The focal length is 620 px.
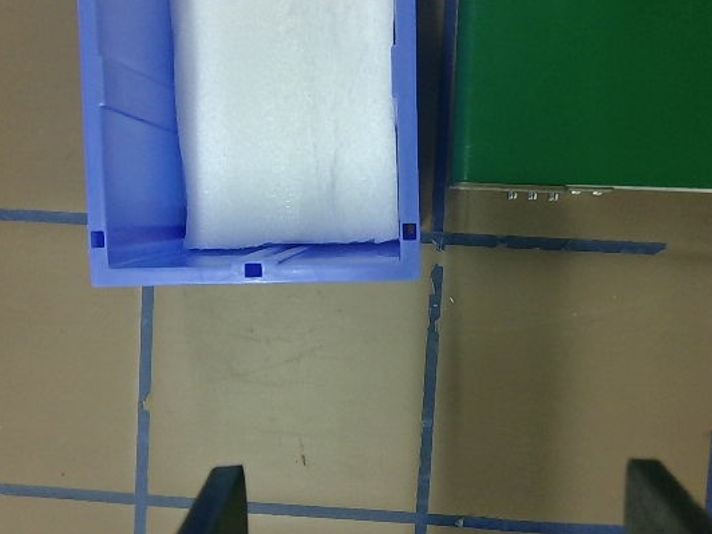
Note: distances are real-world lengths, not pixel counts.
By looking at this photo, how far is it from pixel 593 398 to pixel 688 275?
5.00 inches

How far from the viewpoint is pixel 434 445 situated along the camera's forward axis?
522 millimetres

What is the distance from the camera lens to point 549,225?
50.0 cm

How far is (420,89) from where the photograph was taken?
498mm

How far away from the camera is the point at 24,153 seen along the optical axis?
20.77 inches

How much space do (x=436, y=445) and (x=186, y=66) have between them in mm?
364

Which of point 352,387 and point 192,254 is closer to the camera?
point 192,254

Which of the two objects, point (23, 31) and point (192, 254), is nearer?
point (192, 254)

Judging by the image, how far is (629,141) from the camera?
41.8 cm

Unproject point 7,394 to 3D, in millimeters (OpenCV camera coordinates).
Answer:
(-299, 109, 547)

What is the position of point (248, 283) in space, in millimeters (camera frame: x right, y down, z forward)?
(-65, 10, 376)

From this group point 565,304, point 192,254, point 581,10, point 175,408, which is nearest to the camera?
point 581,10

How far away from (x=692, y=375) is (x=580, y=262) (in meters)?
0.132

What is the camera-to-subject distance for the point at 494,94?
0.422 m

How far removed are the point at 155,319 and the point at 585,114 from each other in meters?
0.375

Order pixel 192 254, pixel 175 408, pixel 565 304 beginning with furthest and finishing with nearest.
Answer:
pixel 175 408, pixel 565 304, pixel 192 254

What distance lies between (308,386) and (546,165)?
0.263 metres

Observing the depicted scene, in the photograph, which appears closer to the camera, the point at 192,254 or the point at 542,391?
the point at 192,254

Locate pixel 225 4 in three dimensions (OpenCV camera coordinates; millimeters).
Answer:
(-99, -199, 472)

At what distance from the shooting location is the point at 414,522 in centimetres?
52.9

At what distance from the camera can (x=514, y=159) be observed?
42.4 cm

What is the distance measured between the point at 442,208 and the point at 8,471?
43.7cm

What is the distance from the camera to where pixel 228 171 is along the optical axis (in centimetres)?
48.1
